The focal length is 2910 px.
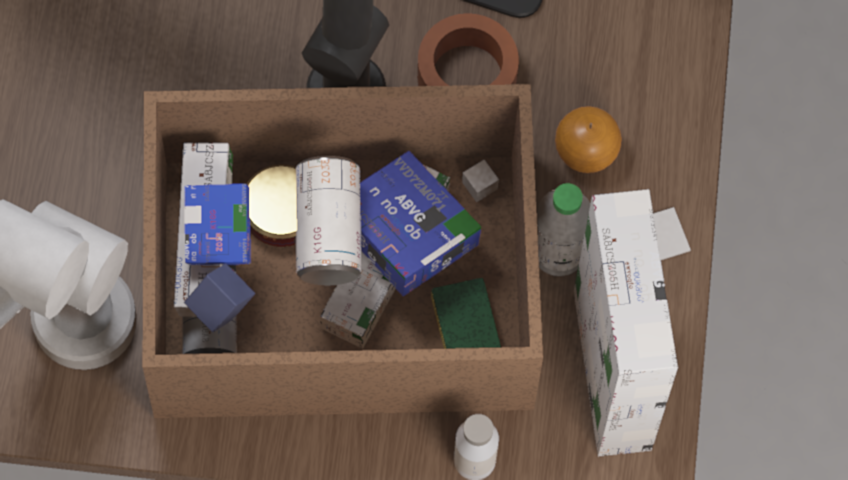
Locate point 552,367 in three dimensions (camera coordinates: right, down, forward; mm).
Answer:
(136, 135, 3095)

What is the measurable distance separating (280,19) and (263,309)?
0.343 meters

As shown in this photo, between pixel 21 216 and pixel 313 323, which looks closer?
pixel 21 216

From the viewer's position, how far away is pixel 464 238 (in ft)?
9.985

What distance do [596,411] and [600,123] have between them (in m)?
0.318

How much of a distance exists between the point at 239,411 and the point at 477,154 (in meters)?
0.388

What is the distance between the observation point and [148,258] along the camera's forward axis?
2.949 meters

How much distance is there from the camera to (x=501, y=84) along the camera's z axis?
315.8 centimetres

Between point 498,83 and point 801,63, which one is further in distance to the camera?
point 801,63

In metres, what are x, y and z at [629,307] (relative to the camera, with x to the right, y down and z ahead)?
(0.199, 0.065, 2.825)

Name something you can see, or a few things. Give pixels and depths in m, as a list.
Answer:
- box [624, 323]: 2.819 m
- cube [219, 297]: 2.956 m

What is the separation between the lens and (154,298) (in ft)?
9.626

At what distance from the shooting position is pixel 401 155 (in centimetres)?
316.4

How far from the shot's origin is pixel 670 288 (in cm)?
312.9

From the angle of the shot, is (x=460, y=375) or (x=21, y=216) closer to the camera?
(x=21, y=216)

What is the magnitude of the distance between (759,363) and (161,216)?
44.41 inches

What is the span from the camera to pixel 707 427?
12.704 feet

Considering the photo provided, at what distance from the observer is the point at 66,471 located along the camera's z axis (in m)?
3.835
